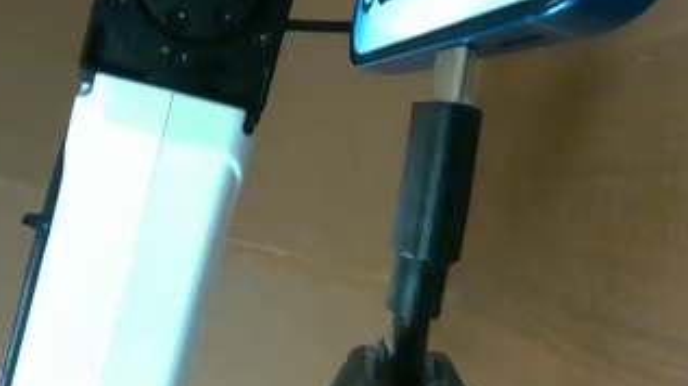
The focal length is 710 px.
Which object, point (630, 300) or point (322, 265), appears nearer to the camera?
point (630, 300)

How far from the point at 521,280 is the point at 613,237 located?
0.484ft

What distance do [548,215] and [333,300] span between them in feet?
0.990

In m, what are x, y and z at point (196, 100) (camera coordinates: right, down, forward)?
(-0.047, -0.030, 0.231)

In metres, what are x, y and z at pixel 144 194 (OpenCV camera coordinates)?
(-0.064, 0.000, 0.235)

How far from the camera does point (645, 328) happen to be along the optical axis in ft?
1.644

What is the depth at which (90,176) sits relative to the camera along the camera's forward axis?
9.11 inches

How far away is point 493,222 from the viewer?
801 millimetres

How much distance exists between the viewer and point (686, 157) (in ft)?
1.643

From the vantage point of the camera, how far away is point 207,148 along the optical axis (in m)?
0.236

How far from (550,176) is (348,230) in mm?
276

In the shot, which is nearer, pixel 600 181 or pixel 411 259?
pixel 411 259

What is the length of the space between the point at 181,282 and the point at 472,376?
1.865 ft

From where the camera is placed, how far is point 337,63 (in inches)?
34.73

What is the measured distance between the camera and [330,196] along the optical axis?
872 millimetres

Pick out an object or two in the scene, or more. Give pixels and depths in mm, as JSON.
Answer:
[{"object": "plug", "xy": [435, 181], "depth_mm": 87}]

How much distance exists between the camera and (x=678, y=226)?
1.613 feet

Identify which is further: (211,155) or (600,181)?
(600,181)
